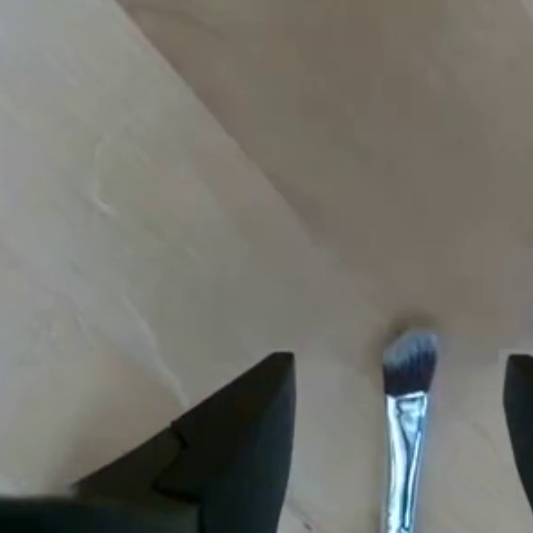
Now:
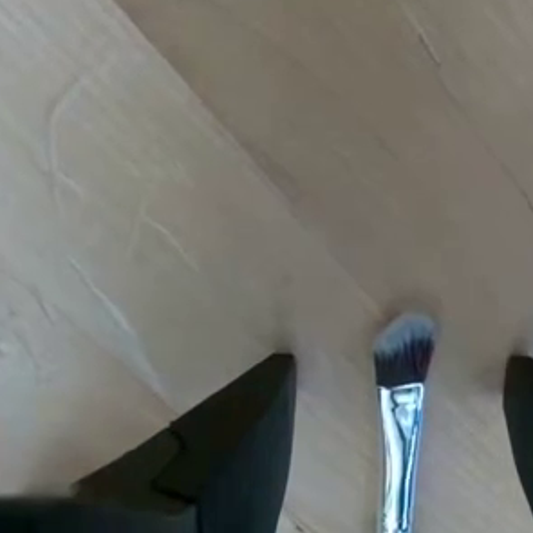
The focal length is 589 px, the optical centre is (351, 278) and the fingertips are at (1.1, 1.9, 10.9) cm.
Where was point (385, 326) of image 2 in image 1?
[394, 340]
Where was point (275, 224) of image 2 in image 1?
[293, 246]
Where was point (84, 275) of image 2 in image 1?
[115, 289]
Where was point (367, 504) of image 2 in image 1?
[371, 501]
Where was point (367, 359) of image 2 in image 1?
[376, 370]
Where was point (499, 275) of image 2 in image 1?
[497, 294]
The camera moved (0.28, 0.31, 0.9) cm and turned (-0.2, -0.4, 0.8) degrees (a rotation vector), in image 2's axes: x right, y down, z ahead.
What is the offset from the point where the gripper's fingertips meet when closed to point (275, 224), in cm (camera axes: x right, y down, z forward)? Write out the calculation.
Match in image 1: (293, 246)
Lens distortion: small
Without the rotation = (293, 246) rotated by (0.2, 0.4, -0.8) degrees = (297, 245)
Shift in x = 297 - 275 = 22 px
Pixels from centre = 297 - 351 = -54 px
Depth = (focal length × move right - pixels from centre × move ahead) / shift = (589 × 0.28 - (-54) × 0.9) / 22 = (164.92 - (-48.6)) / 22 = 213.52 / 22 = 9.7 cm
Right of the camera = (x - centre x) × depth / focal length = (275 - 351) × 9.7 / 589 = -1.3 cm
Down from the camera = (y - centre y) × depth / focal length = (224 - 278) × 9.7 / 589 = -0.9 cm
Offset = (right, down, depth) - fingertips = (-1.3, -0.9, 9.7) - (1.1, 1.9, 10.9) = (-2.4, -2.8, -1.2) cm
Would the fingertips close on that exact spot? no
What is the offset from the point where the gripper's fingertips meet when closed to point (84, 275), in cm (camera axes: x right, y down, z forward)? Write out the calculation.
Match in image 1: (115, 289)
Lens distortion: small
Without the rotation = (115, 289) rotated by (0.2, 0.4, -0.8) degrees = (120, 290)
Shift in x = 120 - 84 = 36 px
Pixels from centre = 120 - 351 = -231 px
Depth = (focal length × move right - pixels from centre × move ahead) / shift = (589 × 0.28 - (-231) × 0.9) / 36 = (164.92 - (-207.9)) / 36 = 372.82 / 36 = 10.4 cm
Right of the camera = (x - centre x) × depth / focal length = (84 - 351) × 10.4 / 589 = -4.7 cm
Down from the camera = (y - centre y) × depth / focal length = (275 - 278) × 10.4 / 589 = -0.1 cm
Offset = (right, down, depth) - fingertips = (-4.7, -0.1, 10.4) - (1.1, 1.9, 10.9) = (-5.8, -2.0, -0.5) cm
Would the fingertips close on that exact spot? no
